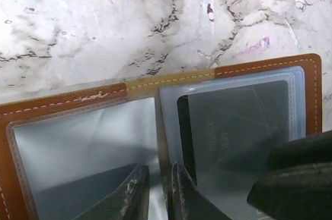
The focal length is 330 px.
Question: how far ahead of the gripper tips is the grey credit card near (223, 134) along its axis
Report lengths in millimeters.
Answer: ~18 millimeters

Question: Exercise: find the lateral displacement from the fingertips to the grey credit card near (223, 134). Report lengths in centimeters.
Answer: right by 3.0 centimeters

